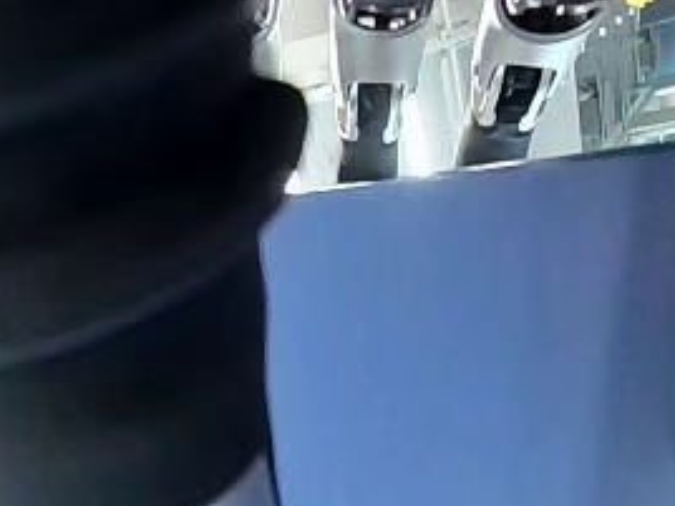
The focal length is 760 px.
Estimate how far from the lens pixel (361, 101) is. (Unit: metres) Answer: Approx. 0.147 m.
Give me the depth of pixel (225, 275). (Unit: metres) Answer: Approx. 0.061 m.
Distance, pixel (225, 275) to pixel (227, 338)? (Unit: metres) Answer: Approx. 0.006 m.
